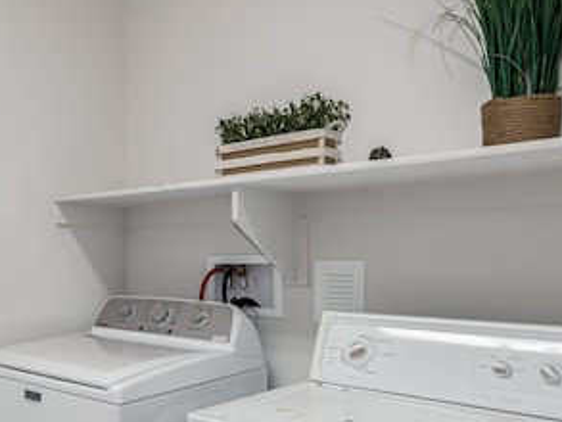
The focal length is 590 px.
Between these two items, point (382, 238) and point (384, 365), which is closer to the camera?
point (384, 365)

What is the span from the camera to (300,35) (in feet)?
6.30

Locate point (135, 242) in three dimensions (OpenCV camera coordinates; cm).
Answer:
(-57, 12, 224)

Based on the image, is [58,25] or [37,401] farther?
[58,25]

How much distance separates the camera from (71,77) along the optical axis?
208 cm

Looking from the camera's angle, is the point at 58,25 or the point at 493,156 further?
the point at 58,25

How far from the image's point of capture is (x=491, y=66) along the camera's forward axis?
1.36 meters

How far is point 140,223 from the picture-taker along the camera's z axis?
87.3 inches

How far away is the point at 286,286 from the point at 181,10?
3.56ft

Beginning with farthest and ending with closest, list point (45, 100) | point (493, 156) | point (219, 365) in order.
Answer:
point (45, 100) > point (219, 365) > point (493, 156)

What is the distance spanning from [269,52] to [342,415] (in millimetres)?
1201

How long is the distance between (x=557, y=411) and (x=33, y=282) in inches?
58.7

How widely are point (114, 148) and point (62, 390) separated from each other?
115cm

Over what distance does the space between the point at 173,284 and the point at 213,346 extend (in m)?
0.53

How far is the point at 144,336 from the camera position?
1789 millimetres

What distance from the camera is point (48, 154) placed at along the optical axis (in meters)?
1.96

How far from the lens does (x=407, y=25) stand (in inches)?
68.4

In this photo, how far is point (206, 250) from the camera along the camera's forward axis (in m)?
2.03

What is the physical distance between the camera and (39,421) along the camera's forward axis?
53.8 inches

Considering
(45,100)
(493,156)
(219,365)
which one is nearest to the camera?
(493,156)

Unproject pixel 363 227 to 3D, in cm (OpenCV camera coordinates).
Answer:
(22, 5, 176)

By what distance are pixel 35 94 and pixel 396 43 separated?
1.15 metres

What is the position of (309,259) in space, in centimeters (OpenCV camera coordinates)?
(7, 15, 183)
